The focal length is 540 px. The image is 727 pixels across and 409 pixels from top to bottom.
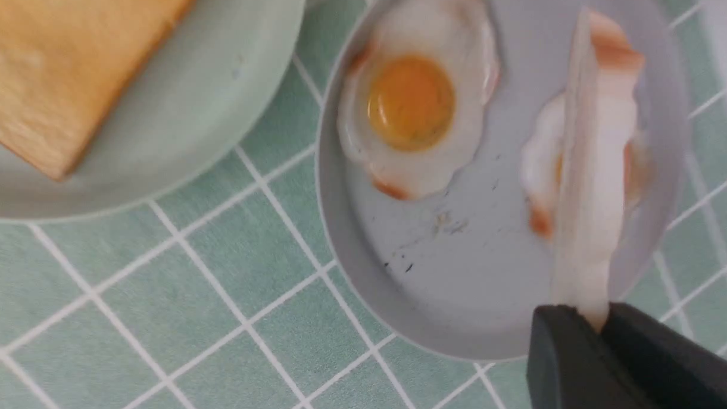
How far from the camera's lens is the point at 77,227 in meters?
0.21

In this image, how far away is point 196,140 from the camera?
0.704 ft

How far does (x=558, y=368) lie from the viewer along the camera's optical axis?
89 mm

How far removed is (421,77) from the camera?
0.786ft

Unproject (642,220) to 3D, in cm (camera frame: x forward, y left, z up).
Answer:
(29.3, -15.2, -0.9)

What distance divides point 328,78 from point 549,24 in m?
0.11

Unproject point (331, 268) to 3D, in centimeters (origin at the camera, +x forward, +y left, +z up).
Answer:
(25.4, 1.5, -3.0)

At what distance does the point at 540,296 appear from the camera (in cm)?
28.9

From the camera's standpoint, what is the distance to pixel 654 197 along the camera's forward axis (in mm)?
292

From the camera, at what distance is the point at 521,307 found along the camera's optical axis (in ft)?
0.94

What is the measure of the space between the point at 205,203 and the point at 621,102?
0.17 meters

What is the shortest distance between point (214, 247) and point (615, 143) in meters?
0.17

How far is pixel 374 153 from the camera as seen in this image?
241 millimetres

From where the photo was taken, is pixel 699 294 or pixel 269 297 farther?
pixel 699 294

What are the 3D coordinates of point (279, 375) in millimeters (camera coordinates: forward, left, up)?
(252, 39, -80)

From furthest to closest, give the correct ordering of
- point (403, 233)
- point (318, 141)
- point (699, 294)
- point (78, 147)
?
point (699, 294) → point (403, 233) → point (318, 141) → point (78, 147)

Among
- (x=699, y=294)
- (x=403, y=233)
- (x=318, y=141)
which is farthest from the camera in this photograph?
(x=699, y=294)

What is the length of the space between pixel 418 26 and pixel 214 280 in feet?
0.47

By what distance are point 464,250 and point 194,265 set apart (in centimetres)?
12.9

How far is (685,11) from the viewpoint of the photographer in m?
0.28

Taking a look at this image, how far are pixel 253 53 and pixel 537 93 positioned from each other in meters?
0.14

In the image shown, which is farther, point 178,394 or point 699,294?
point 699,294
